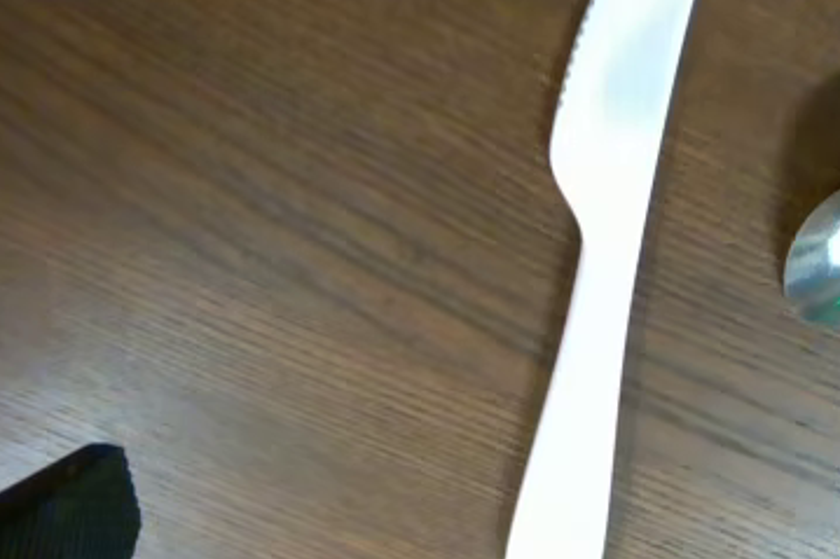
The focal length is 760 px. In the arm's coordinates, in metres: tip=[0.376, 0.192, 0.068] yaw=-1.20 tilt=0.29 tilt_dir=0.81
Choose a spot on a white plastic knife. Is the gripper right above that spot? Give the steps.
White plastic knife: pixel (602, 237)
Where the gripper would land: (537, 300)
Offset right in the image ~ 0.013 m
Offset up in the image ~ 0.015 m
Image right, in the arm's axes = (cos(yaw), sin(yaw)) = (cos(-1.20), sin(-1.20)) = (0.362, -0.932)
Image up, in the arm's axes = (-sin(yaw), cos(yaw)) = (0.932, 0.362)
Move = offset right * image right + offset up * image up = 0.013 * (0.362, -0.932) + 0.015 * (0.932, 0.362) = (0.019, -0.007) m
Goal = tip + move = (0.376, 0.192) + (0.019, -0.007) = (0.395, 0.185) m
Distance to move = sqrt(0.019**2 + (-0.007)**2) = 0.02025 m
Lined up (within 0.02 m)? 0.02025 >= 0.02, so no
